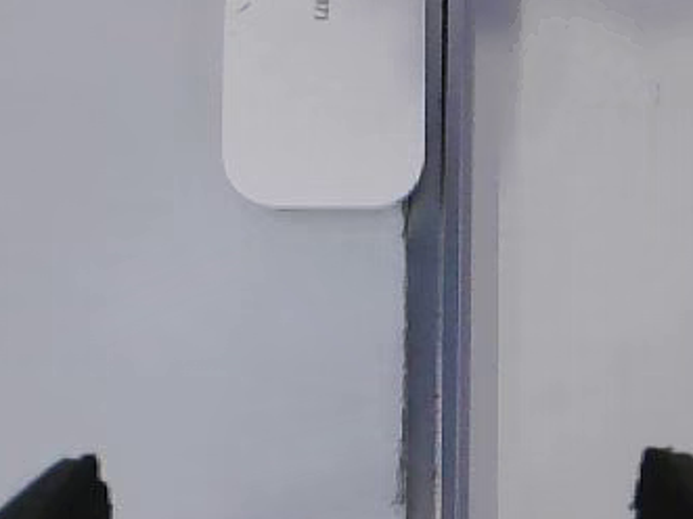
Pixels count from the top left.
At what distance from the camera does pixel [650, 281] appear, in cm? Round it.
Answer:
33
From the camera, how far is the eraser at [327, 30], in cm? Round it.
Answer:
31
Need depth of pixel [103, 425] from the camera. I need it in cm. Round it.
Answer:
33
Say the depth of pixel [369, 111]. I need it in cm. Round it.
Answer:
31
